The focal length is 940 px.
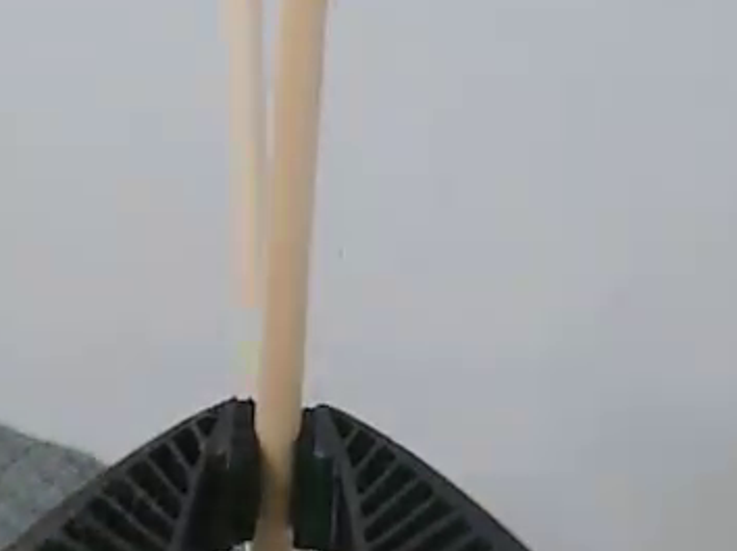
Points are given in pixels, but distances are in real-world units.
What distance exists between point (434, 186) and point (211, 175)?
10.1 centimetres

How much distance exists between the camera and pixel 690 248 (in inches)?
13.70

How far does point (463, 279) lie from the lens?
0.387 meters

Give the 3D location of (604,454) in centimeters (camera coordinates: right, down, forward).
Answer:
(10.1, 7.6, 40.6)

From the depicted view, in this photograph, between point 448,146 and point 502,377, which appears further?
point 502,377

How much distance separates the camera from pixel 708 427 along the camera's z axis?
38.2 centimetres

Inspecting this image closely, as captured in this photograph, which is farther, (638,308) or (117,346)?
(117,346)

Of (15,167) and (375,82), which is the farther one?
(15,167)

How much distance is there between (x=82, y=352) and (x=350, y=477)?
0.406m

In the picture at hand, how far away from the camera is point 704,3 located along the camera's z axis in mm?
307

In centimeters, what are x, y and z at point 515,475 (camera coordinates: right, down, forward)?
(6.6, 9.0, 42.9)

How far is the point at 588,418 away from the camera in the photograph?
40.0 centimetres

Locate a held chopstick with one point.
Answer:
[292,55]

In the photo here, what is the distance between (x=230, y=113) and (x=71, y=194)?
10.2 centimetres

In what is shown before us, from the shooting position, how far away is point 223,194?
0.408m

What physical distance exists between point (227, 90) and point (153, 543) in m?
0.304

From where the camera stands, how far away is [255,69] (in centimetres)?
37.6

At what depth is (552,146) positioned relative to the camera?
1.137 ft
